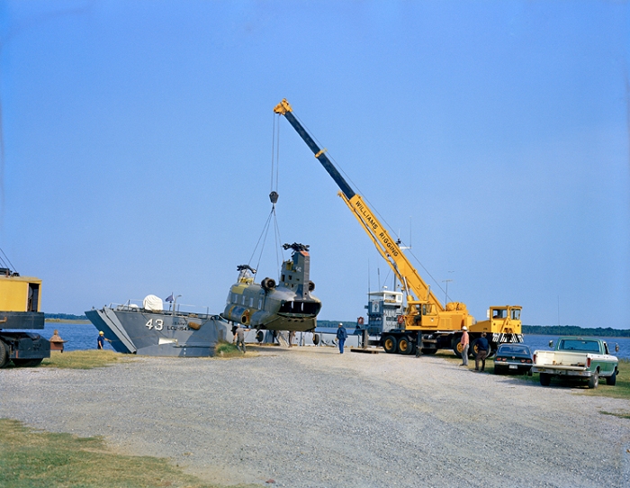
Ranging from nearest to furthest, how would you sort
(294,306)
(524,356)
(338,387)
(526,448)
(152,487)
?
(152,487), (526,448), (338,387), (524,356), (294,306)

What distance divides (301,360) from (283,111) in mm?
17623

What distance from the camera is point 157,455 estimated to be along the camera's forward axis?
361 inches

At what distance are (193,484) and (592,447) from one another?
6.87 m

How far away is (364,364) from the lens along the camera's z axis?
2612 centimetres

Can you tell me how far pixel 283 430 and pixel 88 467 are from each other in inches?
149

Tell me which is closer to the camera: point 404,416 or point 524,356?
point 404,416

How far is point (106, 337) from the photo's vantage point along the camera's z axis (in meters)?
31.9

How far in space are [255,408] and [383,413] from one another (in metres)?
2.74

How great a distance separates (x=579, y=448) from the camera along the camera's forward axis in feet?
34.4

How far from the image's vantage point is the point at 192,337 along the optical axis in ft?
104

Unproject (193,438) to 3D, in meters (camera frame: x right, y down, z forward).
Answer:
(-1.96, 3.15, 10.23)

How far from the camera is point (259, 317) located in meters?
31.9

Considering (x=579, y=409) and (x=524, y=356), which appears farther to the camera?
(x=524, y=356)

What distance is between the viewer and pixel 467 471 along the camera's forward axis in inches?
345

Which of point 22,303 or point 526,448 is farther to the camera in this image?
point 22,303

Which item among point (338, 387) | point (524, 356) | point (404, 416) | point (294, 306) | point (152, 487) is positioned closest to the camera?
point (152, 487)

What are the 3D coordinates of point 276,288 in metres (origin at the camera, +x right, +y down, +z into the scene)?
(-1.94, 2.26, 32.06)

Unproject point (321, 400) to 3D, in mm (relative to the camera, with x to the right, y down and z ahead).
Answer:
(161, 3720, 15078)

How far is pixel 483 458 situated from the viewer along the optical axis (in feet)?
31.2

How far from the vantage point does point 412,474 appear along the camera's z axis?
27.9ft

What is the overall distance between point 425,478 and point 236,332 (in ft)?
73.0

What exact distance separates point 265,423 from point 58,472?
4.46m
